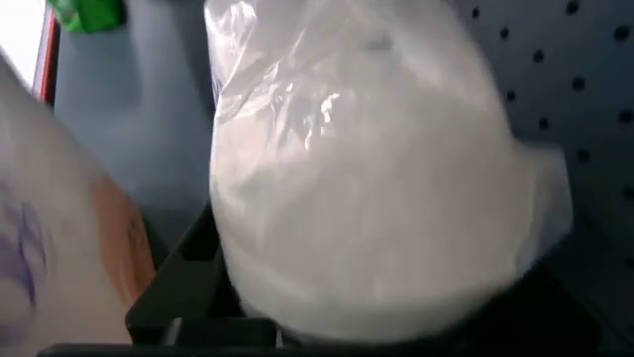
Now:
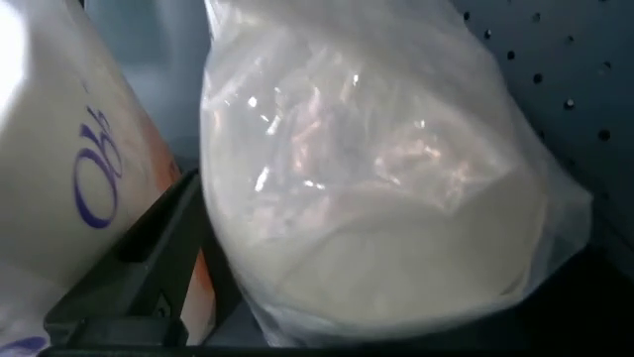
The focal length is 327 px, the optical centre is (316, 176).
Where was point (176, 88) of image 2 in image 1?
[146, 133]
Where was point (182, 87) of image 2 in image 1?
[152, 132]
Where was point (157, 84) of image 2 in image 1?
[126, 130]
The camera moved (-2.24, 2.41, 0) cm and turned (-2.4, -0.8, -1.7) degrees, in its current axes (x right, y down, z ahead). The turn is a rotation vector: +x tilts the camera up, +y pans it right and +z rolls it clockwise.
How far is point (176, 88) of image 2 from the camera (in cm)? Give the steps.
Same point in image 1: (146, 133)
Lens distortion: small
With the camera's turn undone = (146, 133) rotated by (2.4, 0.8, 1.7) degrees = (152, 114)
Shift in y = 114 − 88 = 26 px
Pixels from centre = 114 − 176 = -62 px
Depth = (focal length × move down − pixels from centre × move ahead) ÷ shift = (327 × 2.41 − (-62) × 0) ÷ 26 = (788.07 − 0) ÷ 26 = 788.07 ÷ 26 = 30.3 cm
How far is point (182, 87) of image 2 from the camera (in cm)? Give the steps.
Same point in image 1: (152, 132)
Lens distortion: small
With the camera's turn undone = (152, 132) rotated by (2.4, 0.8, 1.7) degrees = (158, 114)
Shift in y = 114 − 87 = 27 px
Pixels from centre = 114 − 176 = -62 px
Depth = (focal length × move down − pixels from centre × move ahead) ÷ shift = (327 × 2.41 − (-62) × 0) ÷ 27 = (788.07 − 0) ÷ 27 = 788.07 ÷ 27 = 29.2 cm
